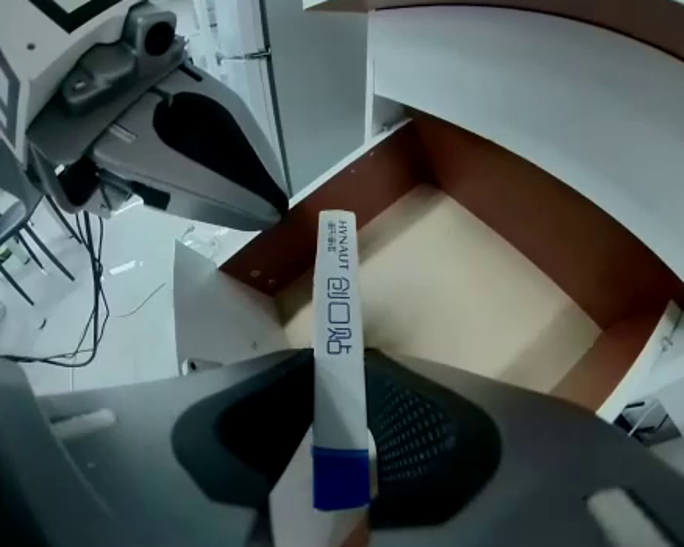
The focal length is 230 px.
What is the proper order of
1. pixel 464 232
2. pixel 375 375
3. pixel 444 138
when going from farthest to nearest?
pixel 464 232 > pixel 444 138 > pixel 375 375

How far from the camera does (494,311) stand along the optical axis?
8.38 inches

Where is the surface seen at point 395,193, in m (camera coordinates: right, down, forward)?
(0.073, -0.107, 0.298)

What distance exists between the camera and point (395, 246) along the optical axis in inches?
11.30

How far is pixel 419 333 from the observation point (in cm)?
23.8

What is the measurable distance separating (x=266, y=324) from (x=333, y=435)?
0.650 ft

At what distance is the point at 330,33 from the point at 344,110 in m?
0.203

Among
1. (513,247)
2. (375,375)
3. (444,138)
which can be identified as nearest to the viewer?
(375,375)

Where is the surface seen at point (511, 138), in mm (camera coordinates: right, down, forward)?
(102, -77, 107)

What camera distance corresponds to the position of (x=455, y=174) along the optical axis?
0.234 meters

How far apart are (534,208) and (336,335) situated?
0.190 metres

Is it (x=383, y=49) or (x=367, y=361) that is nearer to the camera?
(x=367, y=361)

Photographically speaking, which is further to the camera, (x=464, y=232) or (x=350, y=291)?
(x=464, y=232)

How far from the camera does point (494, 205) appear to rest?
0.209m

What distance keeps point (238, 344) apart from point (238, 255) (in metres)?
0.098

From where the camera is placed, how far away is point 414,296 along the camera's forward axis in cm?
25.5

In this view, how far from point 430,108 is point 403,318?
7.98 inches

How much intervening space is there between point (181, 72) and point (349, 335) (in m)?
0.183

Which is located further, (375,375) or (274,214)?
(274,214)

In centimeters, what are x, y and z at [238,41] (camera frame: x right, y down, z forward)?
(-22.8, -48.7, 33.5)

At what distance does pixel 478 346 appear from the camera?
209mm

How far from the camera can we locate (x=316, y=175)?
665mm

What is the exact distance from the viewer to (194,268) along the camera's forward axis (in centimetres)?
21.6
